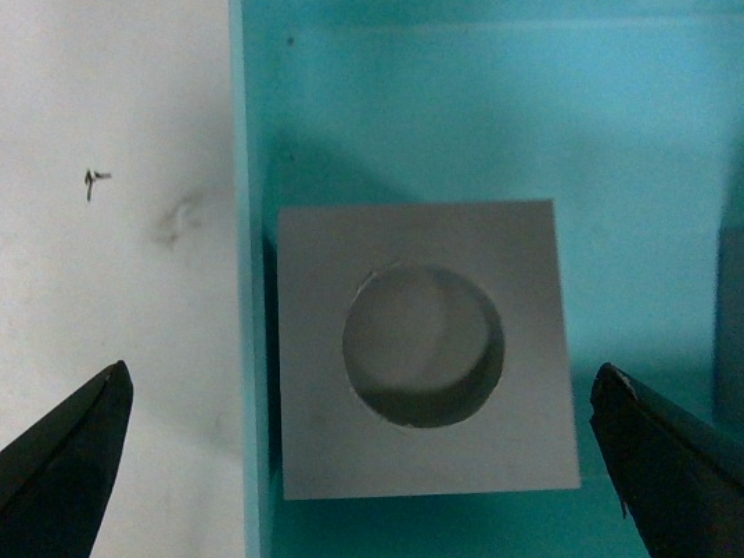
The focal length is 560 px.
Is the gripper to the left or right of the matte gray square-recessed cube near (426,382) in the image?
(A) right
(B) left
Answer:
B
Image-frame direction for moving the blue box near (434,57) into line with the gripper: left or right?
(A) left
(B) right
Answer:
A
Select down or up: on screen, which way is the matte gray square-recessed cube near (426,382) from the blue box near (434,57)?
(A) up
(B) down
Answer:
B
